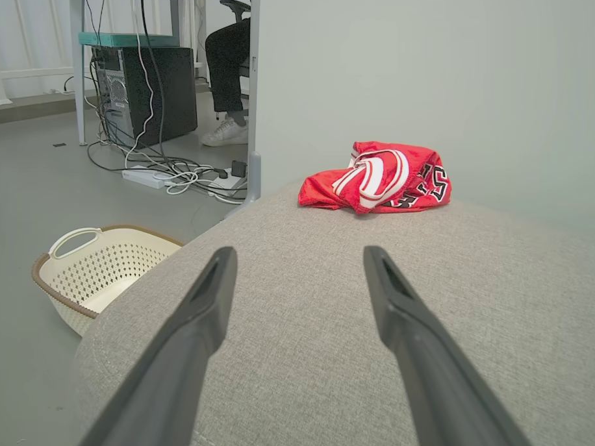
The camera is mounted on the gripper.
**Question:** I'm trying to figure out if the spot at [34, 79] or the spot at [170, 421] is closer to the camera. Which?
**Answer:** The spot at [170, 421]

**Question:** In three-dimensional space, how far apart are the spot at [34, 79] and the spot at [225, 54], in centimetres? Round it.
**Answer:** Around 163 centimetres

**Question:** How far do you reckon the spot at [556, 252] is from the spot at [89, 186], in centimetres? Round it.
**Answer:** Around 150 centimetres

**Question:** Quick one: depth of the spot at [541, 174], in centimetres? Round it.
**Answer:** Around 67 centimetres

**Question:** How much distance separates the camera from the spot at [556, 252], in centimetres? Round it.
**Answer:** Around 37 centimetres

**Question:** Is the spot at [225, 54] further back in the scene than the spot at [89, 186]? Yes or no?
**Answer:** Yes

**Question:** Please tell me the depth of the spot at [509, 265] as seen from the camera. (Unit: centimetres) Round it.
**Answer:** Around 33 centimetres

**Question:** I'm wondering how far the spot at [170, 421] is from the spot at [541, 174]. (Unit: centimetres) Round it.
**Answer:** Around 83 centimetres

